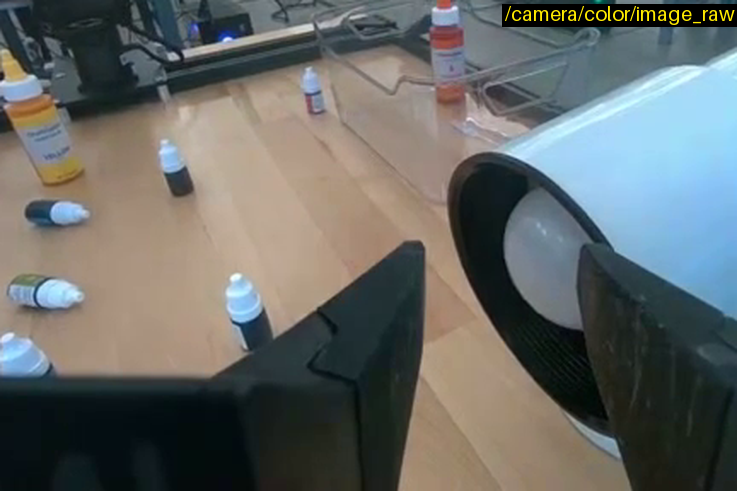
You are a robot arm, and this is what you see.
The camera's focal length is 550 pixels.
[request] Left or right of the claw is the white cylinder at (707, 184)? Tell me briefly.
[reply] That's right.
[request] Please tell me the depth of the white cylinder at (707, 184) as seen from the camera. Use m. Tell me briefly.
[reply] Estimated at 0.164 meters.
